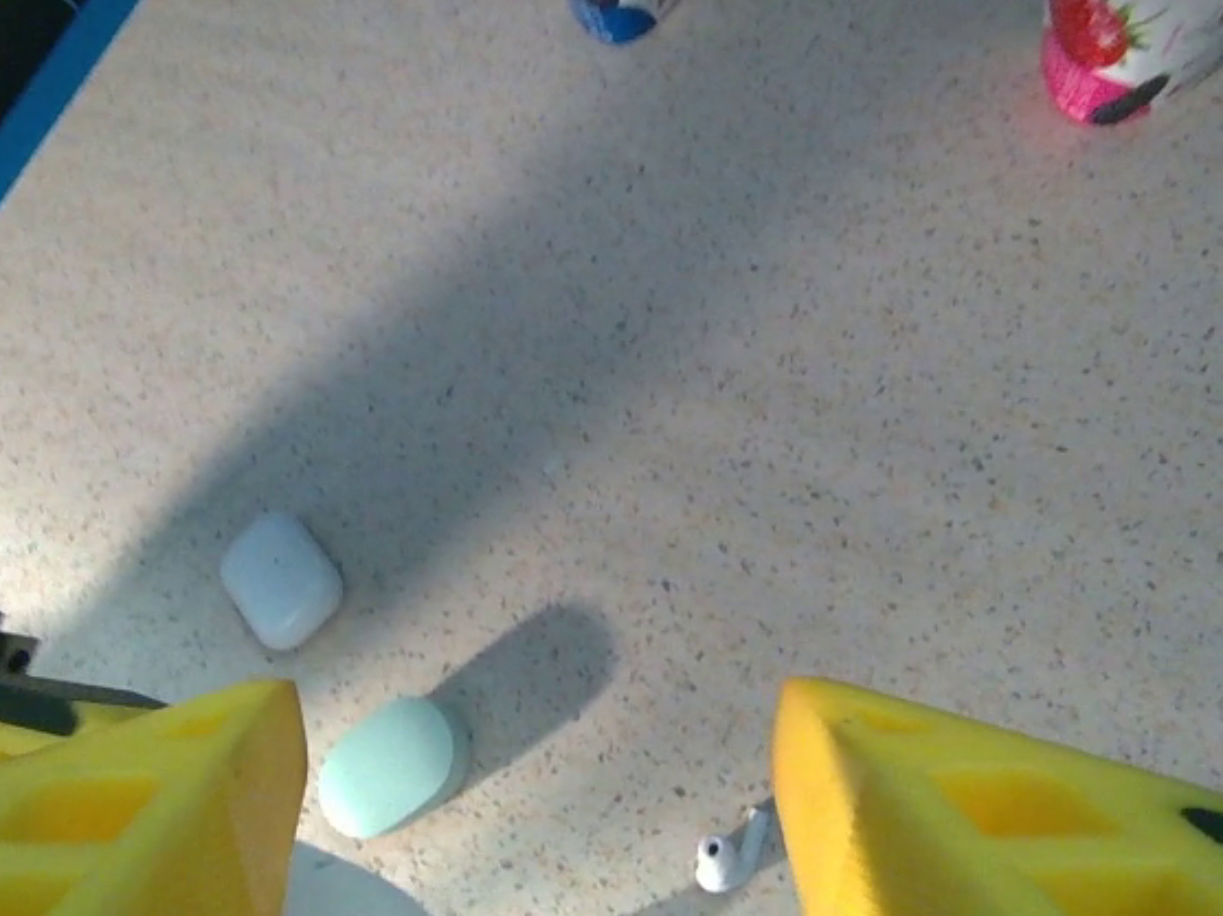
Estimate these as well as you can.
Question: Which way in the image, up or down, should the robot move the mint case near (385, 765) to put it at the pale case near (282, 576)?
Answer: up

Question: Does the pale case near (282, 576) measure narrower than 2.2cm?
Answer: nope

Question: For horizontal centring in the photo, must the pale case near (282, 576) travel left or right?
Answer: right

